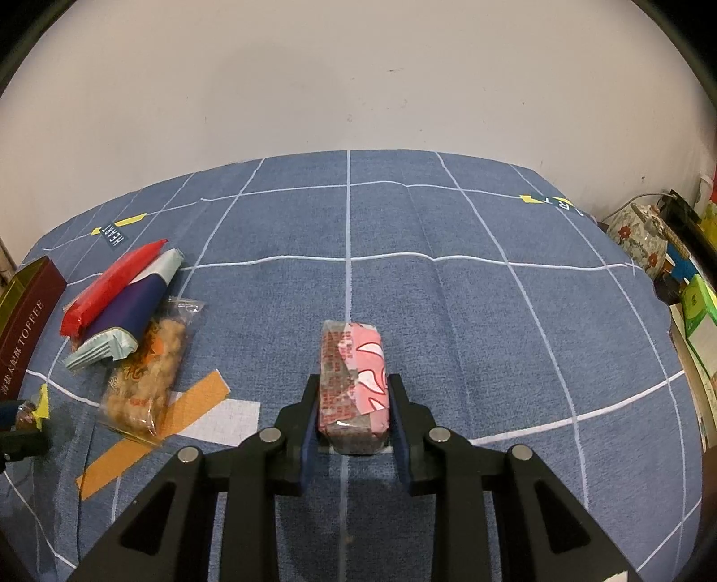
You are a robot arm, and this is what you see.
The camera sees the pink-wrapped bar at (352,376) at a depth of 0.10 m.
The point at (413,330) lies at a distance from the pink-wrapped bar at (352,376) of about 0.06 m.
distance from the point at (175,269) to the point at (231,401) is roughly 0.12 m
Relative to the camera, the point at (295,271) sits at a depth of 0.18 m.
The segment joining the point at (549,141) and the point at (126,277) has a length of 0.56 m.
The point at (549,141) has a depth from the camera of 0.30 m.
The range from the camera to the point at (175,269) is 0.18 m.
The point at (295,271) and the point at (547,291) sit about 0.18 m from each other.
